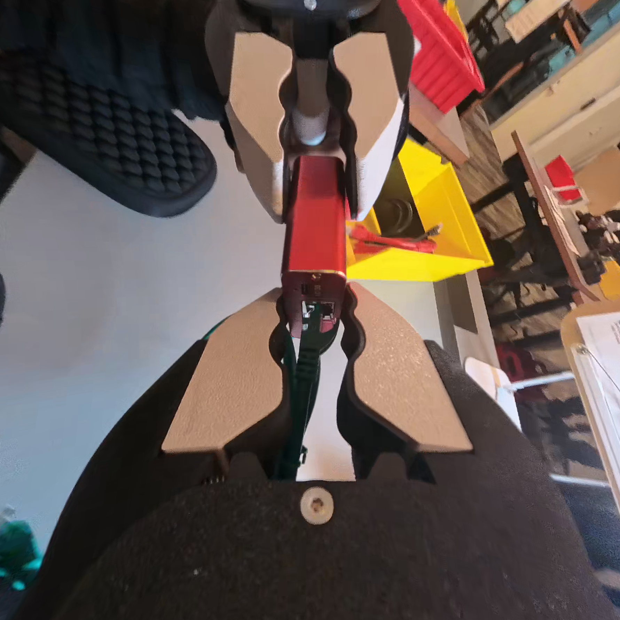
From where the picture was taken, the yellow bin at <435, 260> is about 38.4 cm away.
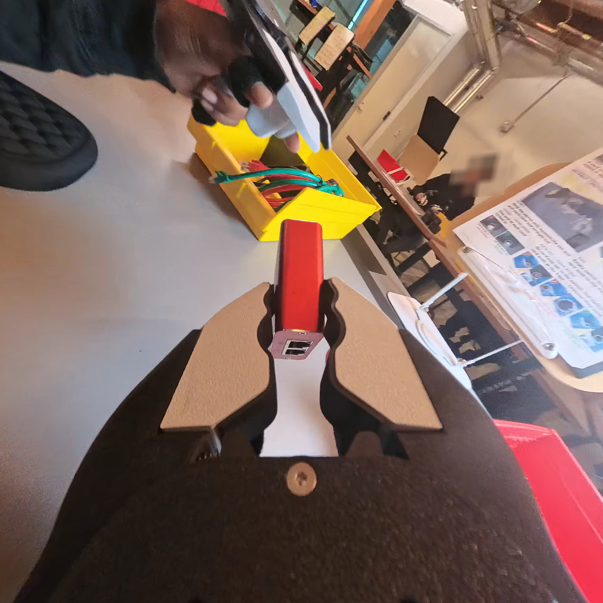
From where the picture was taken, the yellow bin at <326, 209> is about 37.3 cm away.
